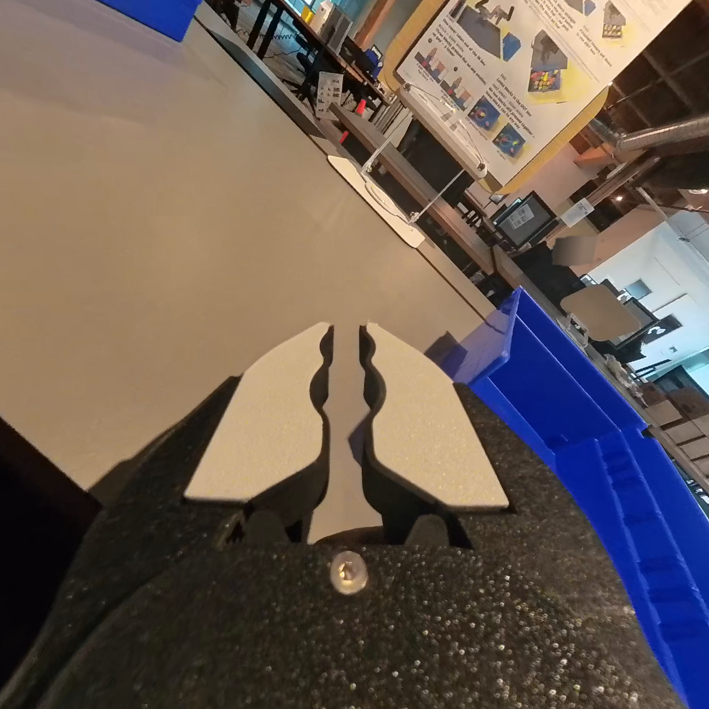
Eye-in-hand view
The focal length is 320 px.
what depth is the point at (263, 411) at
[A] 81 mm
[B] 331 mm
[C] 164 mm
A

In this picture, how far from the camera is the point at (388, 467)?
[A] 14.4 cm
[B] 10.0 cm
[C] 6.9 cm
C

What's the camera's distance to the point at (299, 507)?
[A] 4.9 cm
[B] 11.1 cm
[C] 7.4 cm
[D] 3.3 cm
C

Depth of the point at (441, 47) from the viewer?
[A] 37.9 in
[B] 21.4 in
B

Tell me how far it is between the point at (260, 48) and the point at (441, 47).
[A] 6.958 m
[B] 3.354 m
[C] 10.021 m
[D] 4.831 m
D

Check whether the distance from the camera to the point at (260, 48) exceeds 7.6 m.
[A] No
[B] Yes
A

